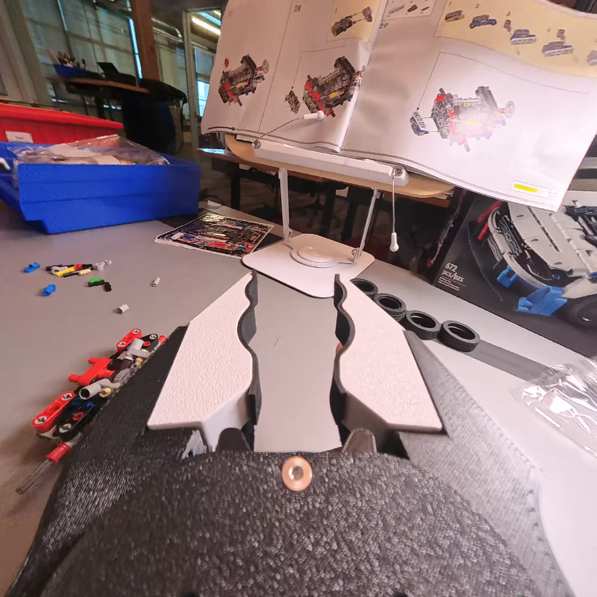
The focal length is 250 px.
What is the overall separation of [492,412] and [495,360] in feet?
0.28

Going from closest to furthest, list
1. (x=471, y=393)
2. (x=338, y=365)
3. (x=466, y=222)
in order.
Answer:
(x=338, y=365) → (x=471, y=393) → (x=466, y=222)

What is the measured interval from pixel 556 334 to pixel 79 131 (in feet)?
3.43

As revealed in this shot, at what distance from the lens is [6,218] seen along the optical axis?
423 millimetres

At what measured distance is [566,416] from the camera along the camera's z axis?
0.23 metres

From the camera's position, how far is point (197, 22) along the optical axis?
474.7 cm

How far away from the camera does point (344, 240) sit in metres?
1.99

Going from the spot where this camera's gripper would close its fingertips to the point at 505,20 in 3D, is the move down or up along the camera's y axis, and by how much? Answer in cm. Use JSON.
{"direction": "up", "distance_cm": 27.4}

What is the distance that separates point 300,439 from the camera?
0.18m

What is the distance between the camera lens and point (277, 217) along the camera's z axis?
2.10 m

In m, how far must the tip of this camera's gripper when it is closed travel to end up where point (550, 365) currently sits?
0.34

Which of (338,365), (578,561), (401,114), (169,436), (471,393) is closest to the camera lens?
(169,436)

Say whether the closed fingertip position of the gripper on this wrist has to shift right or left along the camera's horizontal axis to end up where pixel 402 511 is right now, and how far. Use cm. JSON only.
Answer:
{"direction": "right", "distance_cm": 1.9}

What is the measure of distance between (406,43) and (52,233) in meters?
0.55

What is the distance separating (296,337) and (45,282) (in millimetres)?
302

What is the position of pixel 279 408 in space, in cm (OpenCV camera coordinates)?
(-1.5, 8.8, 20.1)

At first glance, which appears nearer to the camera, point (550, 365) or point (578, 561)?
point (578, 561)

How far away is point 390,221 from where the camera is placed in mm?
3112

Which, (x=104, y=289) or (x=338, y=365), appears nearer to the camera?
(x=338, y=365)

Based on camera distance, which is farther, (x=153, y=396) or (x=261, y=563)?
(x=153, y=396)

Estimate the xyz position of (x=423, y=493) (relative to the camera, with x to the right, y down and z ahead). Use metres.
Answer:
(0.023, 0.037, 0.047)

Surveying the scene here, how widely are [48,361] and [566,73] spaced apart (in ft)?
1.85

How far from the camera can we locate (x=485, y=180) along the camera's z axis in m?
0.28

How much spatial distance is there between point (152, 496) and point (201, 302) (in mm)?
274

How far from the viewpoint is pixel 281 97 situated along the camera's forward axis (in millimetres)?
335

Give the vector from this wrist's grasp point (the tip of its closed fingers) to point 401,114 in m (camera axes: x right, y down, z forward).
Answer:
(0.118, -0.195, 0.133)

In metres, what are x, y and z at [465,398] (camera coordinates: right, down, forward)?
(0.046, 0.027, 0.068)
